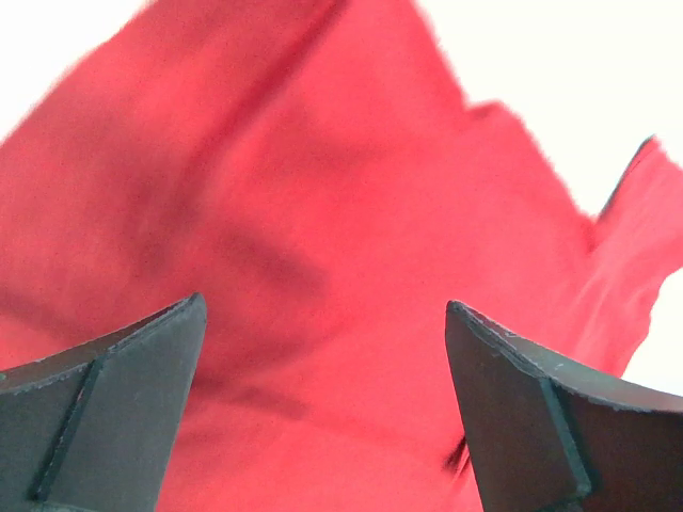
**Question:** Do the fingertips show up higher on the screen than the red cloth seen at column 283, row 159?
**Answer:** No

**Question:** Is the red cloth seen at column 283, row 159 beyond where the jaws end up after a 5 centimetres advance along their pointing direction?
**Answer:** Yes

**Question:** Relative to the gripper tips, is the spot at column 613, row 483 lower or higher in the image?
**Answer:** Lower

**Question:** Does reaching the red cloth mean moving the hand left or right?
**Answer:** Left

